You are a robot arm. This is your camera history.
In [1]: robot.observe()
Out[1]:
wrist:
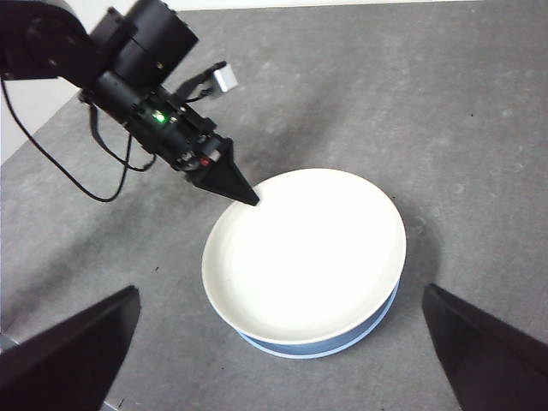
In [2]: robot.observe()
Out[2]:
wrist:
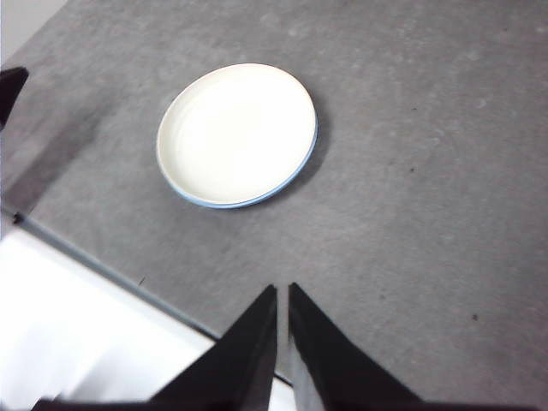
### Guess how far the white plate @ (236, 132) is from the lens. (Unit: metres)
Close to 0.507 m.

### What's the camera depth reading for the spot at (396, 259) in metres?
Depth: 0.393 m.

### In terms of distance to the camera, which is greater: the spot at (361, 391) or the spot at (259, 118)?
The spot at (259, 118) lies farther out.

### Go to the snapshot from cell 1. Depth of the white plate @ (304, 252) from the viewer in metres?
About 0.415 m.

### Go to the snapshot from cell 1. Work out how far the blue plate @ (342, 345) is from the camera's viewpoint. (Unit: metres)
0.351 m.

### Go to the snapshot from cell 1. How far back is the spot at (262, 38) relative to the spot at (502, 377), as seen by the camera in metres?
That's about 0.706 m.

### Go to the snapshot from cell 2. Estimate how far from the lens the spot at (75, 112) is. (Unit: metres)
About 0.615 m from the camera.

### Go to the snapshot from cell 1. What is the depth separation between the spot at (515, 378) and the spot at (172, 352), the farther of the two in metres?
My estimate is 0.344 m.

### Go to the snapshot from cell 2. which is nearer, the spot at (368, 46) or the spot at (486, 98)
Closer: the spot at (486, 98)

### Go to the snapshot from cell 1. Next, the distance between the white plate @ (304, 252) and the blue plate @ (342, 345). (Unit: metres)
I get 0.104 m.

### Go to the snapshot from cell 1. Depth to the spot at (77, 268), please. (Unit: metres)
Maybe 0.536 m.

